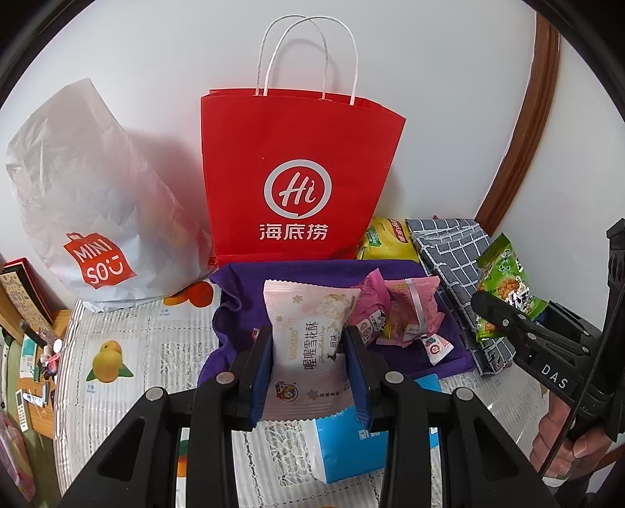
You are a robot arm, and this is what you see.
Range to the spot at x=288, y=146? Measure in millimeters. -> Around 236 millimeters.
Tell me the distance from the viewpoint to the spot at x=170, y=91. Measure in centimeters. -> 21.8 centimeters or so.
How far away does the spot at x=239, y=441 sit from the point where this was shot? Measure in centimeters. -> 20.8 centimeters.
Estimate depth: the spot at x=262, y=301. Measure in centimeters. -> 34.3 centimeters or so.
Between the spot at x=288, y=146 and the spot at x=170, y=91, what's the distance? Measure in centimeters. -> The distance is about 20.2 centimeters.
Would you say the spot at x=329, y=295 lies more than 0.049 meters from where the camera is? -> Yep.
